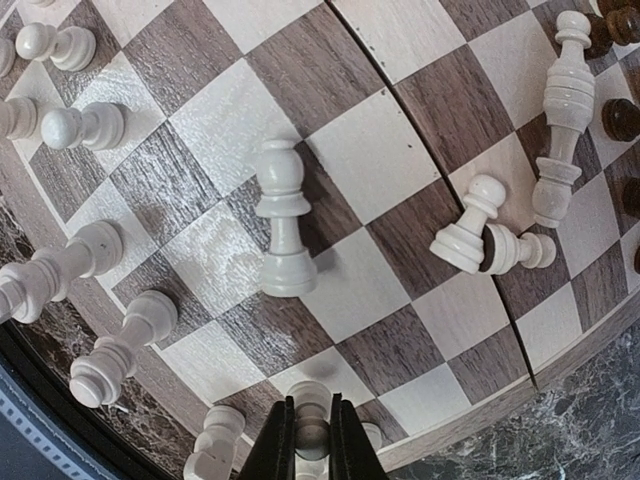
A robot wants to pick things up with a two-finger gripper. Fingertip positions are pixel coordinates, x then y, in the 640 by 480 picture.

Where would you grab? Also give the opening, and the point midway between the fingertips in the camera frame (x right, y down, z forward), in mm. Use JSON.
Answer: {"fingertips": [[97, 182], [101, 70]], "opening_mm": 36, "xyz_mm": [-66, -35, 88]}

